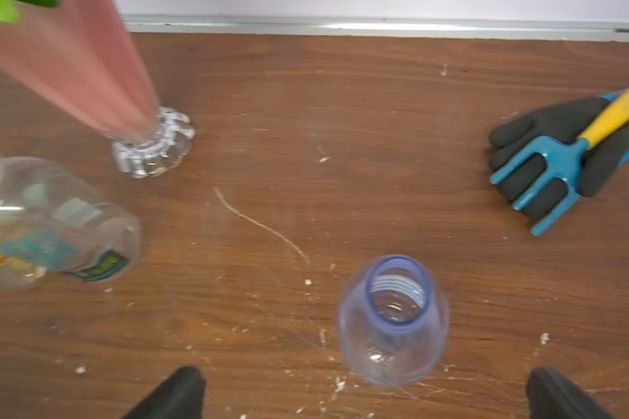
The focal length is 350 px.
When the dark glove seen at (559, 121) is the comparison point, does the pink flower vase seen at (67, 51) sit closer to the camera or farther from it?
closer
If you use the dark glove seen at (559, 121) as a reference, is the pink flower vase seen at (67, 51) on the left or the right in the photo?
left
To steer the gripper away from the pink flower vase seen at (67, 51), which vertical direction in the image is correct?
down
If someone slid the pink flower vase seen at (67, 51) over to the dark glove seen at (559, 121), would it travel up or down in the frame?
down
